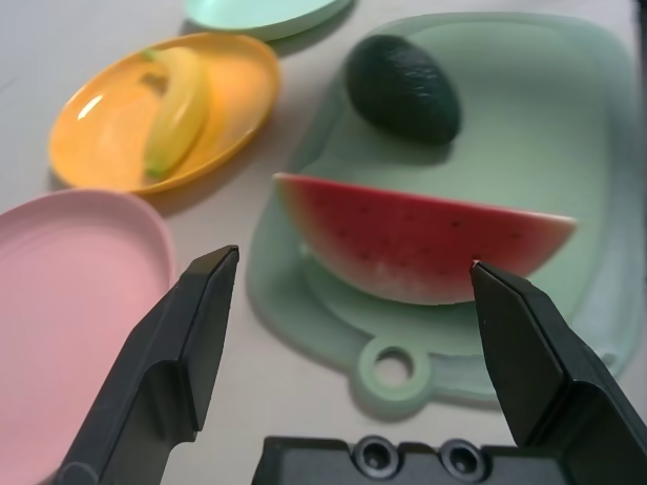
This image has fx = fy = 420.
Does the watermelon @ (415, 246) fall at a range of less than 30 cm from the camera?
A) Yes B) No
A
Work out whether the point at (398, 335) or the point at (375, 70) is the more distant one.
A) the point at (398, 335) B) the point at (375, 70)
B
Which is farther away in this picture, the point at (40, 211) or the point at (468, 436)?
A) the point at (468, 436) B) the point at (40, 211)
B
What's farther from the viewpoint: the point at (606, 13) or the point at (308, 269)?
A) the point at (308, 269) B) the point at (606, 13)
B
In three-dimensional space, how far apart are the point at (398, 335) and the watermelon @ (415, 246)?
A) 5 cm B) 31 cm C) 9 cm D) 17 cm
A
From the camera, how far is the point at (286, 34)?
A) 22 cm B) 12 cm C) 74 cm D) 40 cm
D
